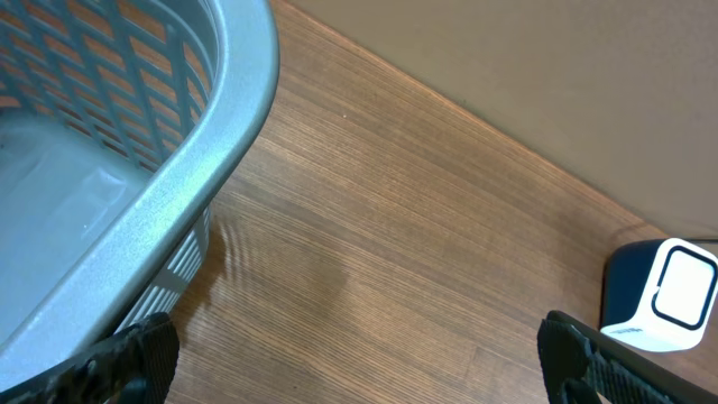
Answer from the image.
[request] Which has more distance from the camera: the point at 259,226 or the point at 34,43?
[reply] the point at 259,226
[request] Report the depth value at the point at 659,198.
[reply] roughly 18.9 in
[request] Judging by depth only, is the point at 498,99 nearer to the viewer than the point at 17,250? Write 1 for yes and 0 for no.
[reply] 0
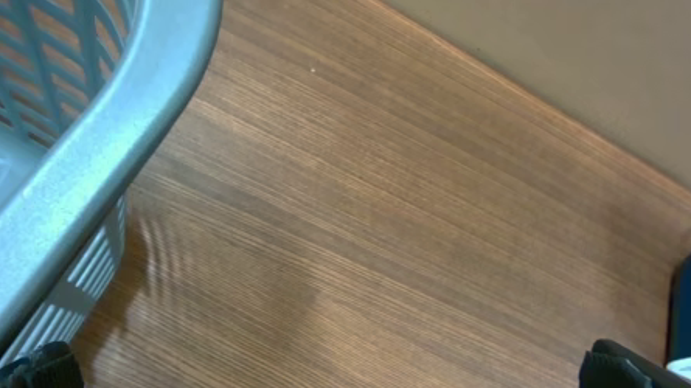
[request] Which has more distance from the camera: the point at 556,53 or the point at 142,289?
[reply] the point at 556,53
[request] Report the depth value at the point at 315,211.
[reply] roughly 16.1 in
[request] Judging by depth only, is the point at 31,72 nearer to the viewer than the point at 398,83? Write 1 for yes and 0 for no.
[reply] 1
